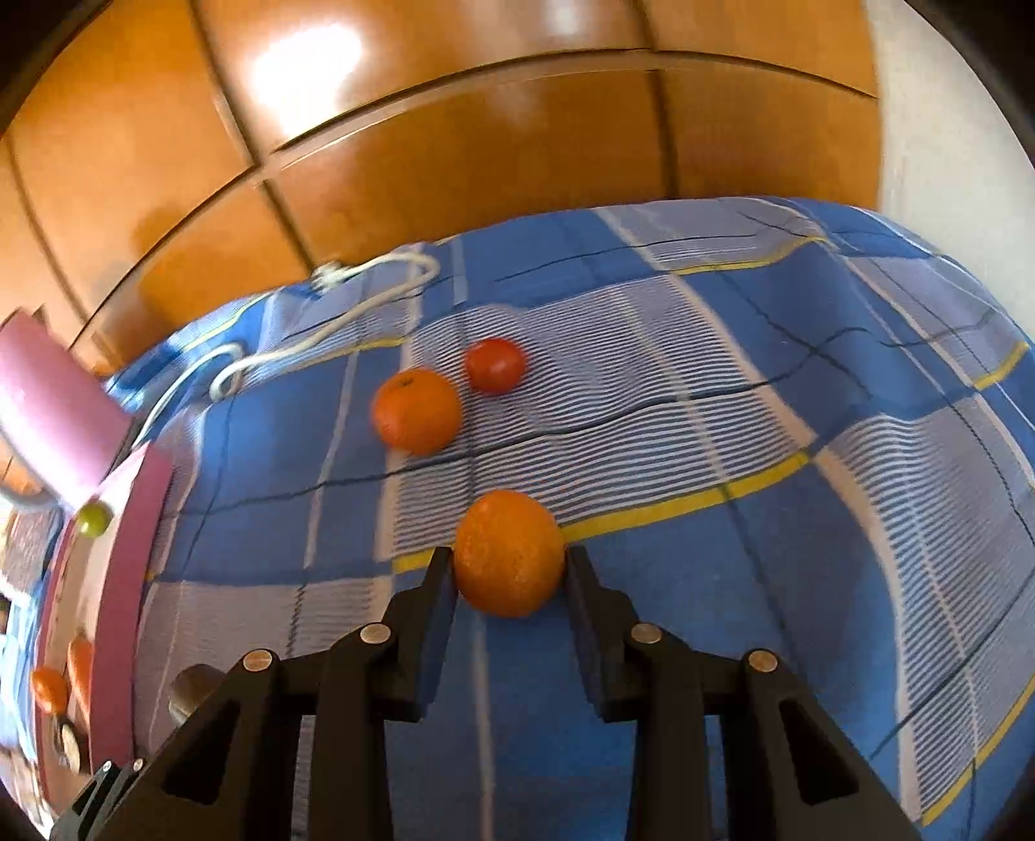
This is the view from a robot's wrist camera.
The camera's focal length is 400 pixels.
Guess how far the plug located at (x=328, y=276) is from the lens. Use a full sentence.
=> Looking through the camera, the plug located at (x=328, y=276) is about 341 millimetres away.
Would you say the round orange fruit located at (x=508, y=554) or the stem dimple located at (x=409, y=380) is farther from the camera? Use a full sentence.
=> In terms of distance to the camera, between the round orange fruit located at (x=508, y=554) and the stem dimple located at (x=409, y=380) the larger belongs to the stem dimple.
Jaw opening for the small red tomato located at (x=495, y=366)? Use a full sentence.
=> The small red tomato located at (x=495, y=366) has a width of 30 millimetres.
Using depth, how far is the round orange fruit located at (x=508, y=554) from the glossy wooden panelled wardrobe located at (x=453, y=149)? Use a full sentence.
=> The glossy wooden panelled wardrobe located at (x=453, y=149) lies at a distance from the round orange fruit located at (x=508, y=554) of about 360 millimetres.
